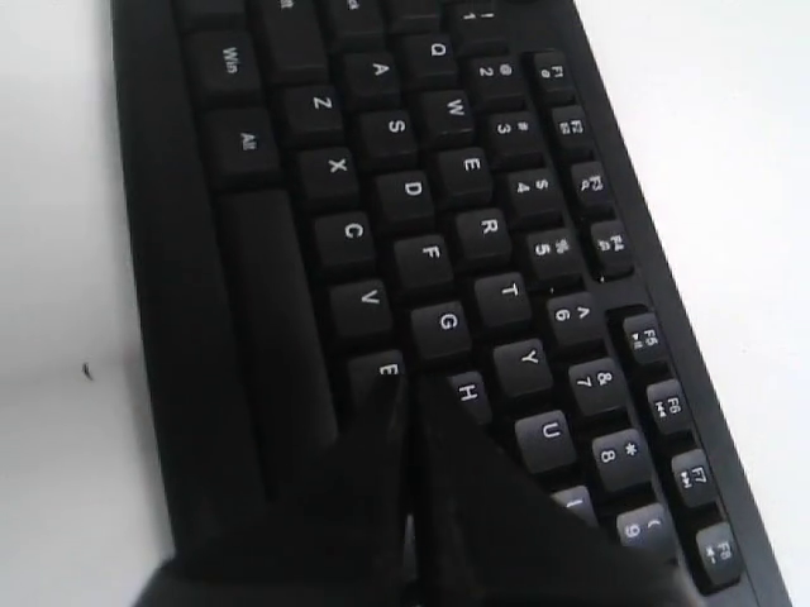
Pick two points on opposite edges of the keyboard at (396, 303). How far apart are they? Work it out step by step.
Real size ~ 15.0 cm
Opposite edges: (139, 303), (681, 303)
Size in the image = 681 - 139 = 542 px
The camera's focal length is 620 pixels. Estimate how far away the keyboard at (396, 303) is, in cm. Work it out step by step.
Distance = focal length * real size / size in the image = 620 * 15.0 / 542 = 17.2 cm
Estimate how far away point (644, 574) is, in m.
0.055
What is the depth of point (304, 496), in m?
0.072
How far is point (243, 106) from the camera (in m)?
0.167
